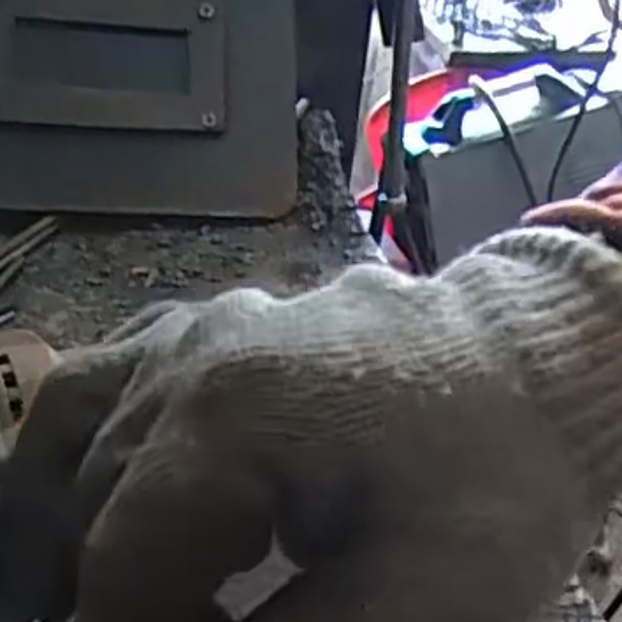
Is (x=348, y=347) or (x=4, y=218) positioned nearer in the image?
(x=348, y=347)

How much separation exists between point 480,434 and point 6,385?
0.651ft

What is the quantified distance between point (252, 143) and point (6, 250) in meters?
0.146

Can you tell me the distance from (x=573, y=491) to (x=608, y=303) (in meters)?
0.043

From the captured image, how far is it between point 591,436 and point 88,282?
34.9cm

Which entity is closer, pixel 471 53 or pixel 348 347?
pixel 348 347

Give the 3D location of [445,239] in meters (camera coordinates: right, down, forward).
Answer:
(0.200, -0.106, 1.503)

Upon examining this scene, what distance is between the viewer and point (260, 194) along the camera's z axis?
0.557 meters

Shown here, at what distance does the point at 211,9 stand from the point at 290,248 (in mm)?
142

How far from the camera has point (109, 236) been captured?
52.9 cm

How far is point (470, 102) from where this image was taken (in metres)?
1.519

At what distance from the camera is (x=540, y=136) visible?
1.546 m

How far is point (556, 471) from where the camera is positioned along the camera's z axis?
7.68 inches

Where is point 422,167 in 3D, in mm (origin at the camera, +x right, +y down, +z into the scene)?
(163, -210, 1474)

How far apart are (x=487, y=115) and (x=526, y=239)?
4.406 feet

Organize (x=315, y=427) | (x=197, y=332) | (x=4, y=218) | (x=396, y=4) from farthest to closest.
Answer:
(x=396, y=4)
(x=4, y=218)
(x=197, y=332)
(x=315, y=427)

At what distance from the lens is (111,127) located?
53.5 centimetres

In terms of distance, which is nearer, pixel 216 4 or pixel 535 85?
pixel 216 4

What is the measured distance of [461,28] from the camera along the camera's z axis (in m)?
1.697

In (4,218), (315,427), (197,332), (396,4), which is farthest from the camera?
(396,4)

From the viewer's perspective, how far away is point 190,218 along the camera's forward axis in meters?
0.540

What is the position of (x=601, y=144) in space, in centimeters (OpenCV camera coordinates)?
(45.3, -25.9, 158.3)

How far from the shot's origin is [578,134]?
1.547 meters
